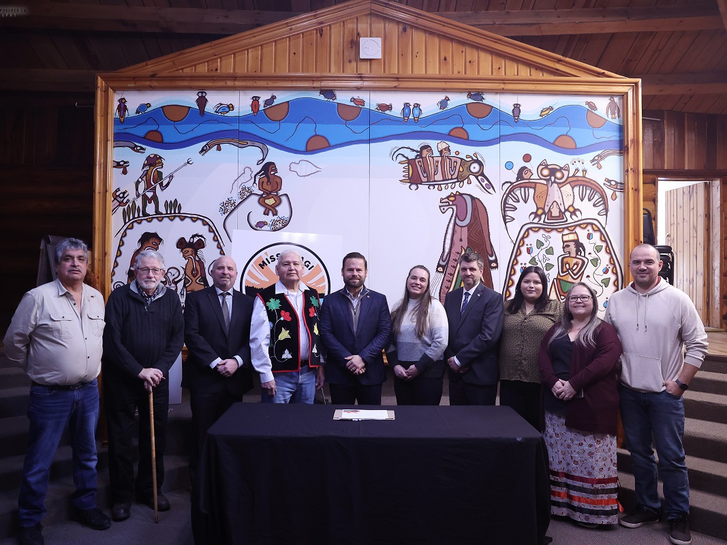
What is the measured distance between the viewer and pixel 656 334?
3042mm

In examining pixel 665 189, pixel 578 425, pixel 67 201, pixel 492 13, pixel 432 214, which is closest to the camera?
pixel 578 425

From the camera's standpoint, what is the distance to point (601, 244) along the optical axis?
4537mm

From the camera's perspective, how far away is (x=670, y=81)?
6691mm

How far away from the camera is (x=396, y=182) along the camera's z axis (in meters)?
4.55

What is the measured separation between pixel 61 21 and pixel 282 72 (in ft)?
9.72

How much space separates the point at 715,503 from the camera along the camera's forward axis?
126 inches

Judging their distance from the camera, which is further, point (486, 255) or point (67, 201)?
point (67, 201)

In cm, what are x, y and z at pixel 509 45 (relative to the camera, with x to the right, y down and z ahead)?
(126, -196, 464)

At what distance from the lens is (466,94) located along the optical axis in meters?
4.61

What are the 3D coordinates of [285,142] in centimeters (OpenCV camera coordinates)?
(-66, -111, 453)

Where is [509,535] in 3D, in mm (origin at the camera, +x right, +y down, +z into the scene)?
(647, 1169, 2385)

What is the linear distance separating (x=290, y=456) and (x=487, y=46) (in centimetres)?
385

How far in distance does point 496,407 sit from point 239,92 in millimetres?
3322

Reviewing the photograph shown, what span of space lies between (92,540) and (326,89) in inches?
144

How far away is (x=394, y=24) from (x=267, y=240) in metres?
2.20

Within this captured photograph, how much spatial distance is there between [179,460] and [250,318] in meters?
1.22

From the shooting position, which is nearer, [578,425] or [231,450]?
[231,450]

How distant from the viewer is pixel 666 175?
289 inches

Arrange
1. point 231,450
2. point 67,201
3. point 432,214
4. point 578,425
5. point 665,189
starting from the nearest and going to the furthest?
point 231,450 → point 578,425 → point 432,214 → point 67,201 → point 665,189

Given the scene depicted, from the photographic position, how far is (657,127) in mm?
7332

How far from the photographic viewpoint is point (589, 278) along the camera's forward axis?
178 inches

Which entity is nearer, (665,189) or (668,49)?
(668,49)
